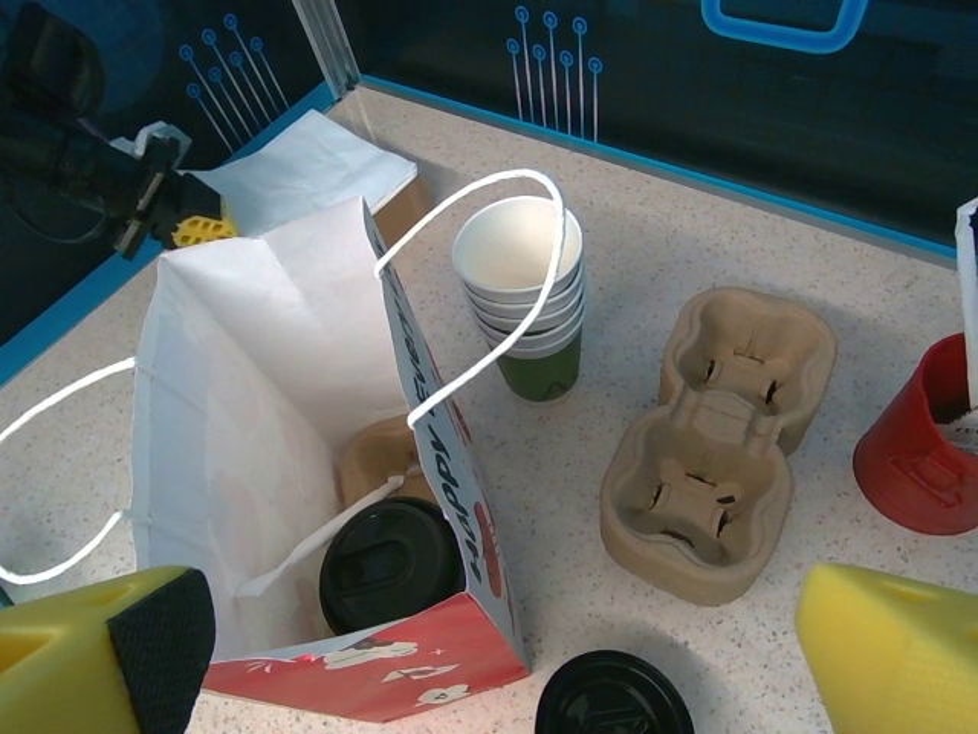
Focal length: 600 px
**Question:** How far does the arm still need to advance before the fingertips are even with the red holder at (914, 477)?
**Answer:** The fingertips would come level with the red holder at (914, 477) after a forward move of 24 cm.

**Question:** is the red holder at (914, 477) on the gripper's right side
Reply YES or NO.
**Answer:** YES

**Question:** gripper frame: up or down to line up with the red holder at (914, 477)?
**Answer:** To aim directly at the red holder at (914, 477), the end effector must shift, in its own frame, down.

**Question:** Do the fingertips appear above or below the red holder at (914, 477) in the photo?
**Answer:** In the photo, the fingertips are below the red holder at (914, 477).

